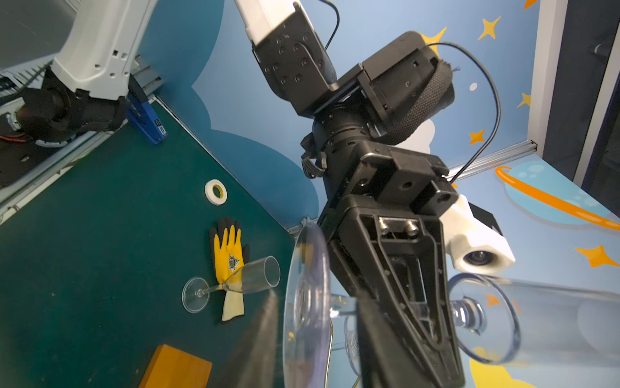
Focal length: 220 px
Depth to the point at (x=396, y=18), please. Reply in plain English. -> The estimated depth of the point at (x=396, y=18) from the camera is 0.532 meters.
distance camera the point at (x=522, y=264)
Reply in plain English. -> Seen from the camera, the point at (x=522, y=264) lies at a depth of 0.570 meters.
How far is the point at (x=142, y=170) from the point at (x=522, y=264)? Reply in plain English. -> Measured in 3D, the distance from the point at (x=142, y=170) to the point at (x=522, y=264) is 0.969 meters.
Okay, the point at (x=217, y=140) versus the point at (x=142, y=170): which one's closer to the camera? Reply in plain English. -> Of the two, the point at (x=217, y=140) and the point at (x=142, y=170), the one nearest the camera is the point at (x=142, y=170).
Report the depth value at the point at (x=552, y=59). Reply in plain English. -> The camera is separated from the point at (x=552, y=59) by 0.583 meters.
